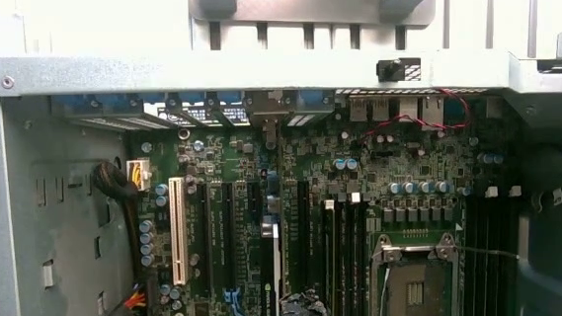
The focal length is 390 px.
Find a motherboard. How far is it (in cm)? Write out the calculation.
Location: (319, 228)
Edges: (139, 230), (470, 220)
Size in the image = √((470 - 139)² + (230 - 220)²) = 331 px
Real size ≈ 27.7 cm
Depth = focal length · real size / size in the image = 390 · 27.7 / 331 = 32.6 cm
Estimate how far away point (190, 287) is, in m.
0.325
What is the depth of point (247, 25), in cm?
32.6
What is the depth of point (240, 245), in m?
0.325
